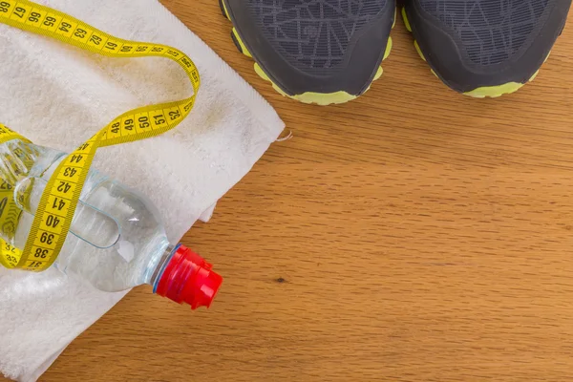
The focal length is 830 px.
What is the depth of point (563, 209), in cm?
63.4
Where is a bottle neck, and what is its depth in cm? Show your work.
Location: (162, 265)
Edge pixels: (153, 291), (172, 244)
Size in pixels = sqrt((172 - 153)^2 + (291 - 244)^2) = 51 px
Physical size ≈ 3.4 cm
Depth = focal length * physical size / size in pixels = 830 * 3.4 / 51 = 55.3 cm
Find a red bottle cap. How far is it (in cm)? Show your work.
Location: (189, 279)
Edge pixels: (166, 265), (214, 296)
Size in pixels = sqrt((214 - 166)^2 + (296 - 265)^2) = 57 px
Physical size ≈ 3.6 cm
Depth = focal length * physical size / size in pixels = 830 * 3.6 / 57 = 52.4 cm
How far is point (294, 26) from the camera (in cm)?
59.4
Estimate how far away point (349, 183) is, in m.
0.626
